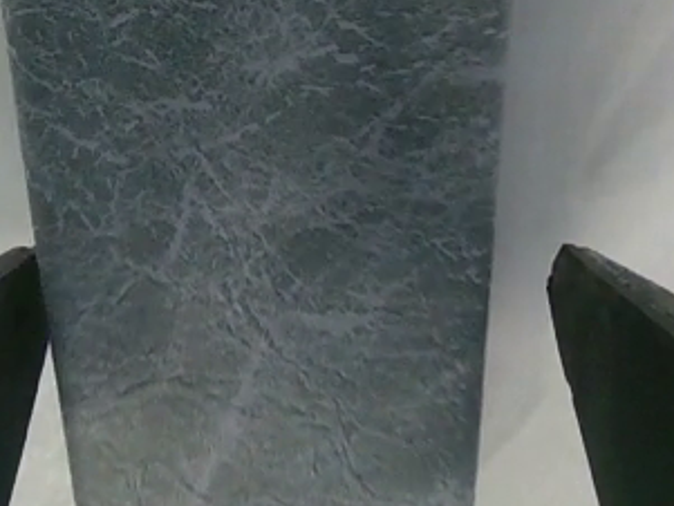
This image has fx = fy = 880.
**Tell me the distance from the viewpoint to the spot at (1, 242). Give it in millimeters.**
Roughly 166 millimeters from the viewpoint.

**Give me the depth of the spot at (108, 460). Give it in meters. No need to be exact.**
I'd estimate 0.14 meters.

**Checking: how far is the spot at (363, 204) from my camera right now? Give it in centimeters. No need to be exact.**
About 13 centimeters.

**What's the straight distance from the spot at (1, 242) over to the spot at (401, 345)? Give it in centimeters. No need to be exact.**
Somewhere around 8 centimeters.

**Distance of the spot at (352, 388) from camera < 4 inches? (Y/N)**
N.

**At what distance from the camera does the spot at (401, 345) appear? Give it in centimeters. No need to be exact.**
The spot at (401, 345) sits about 14 centimeters away.

